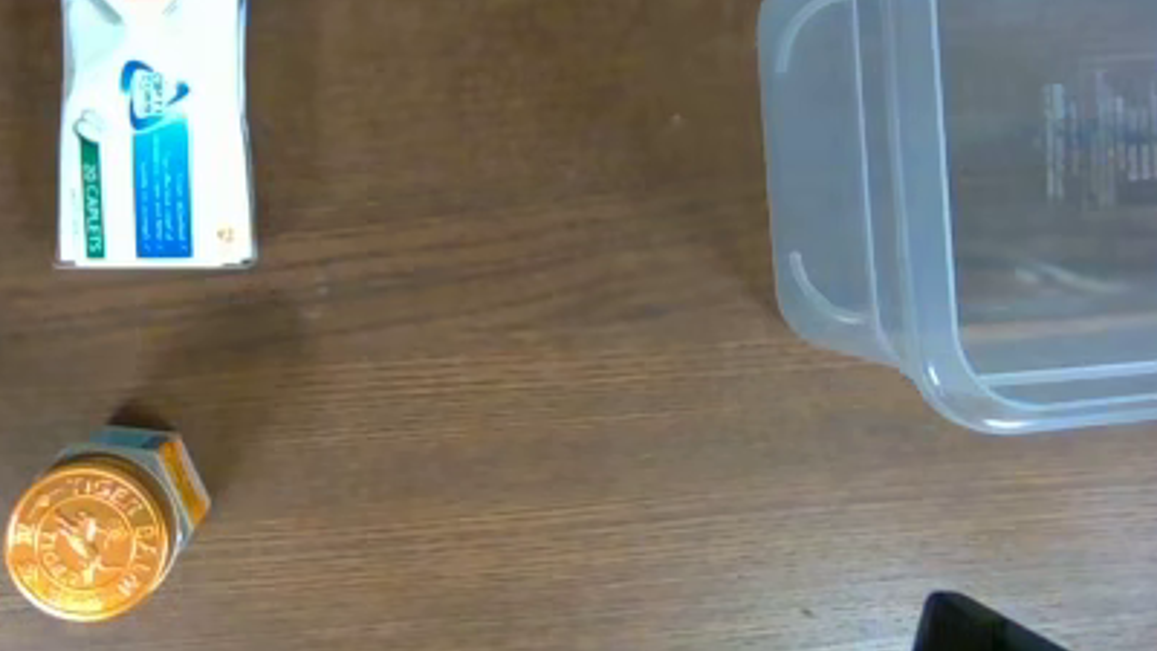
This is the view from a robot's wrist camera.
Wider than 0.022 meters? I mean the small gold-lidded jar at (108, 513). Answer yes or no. yes
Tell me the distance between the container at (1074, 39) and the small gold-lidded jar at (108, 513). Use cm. 31.4 centimeters
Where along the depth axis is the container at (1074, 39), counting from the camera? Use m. 0.292 meters
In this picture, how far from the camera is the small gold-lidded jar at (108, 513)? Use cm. 22.2 centimeters
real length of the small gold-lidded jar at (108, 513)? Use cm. 5.5 centimeters
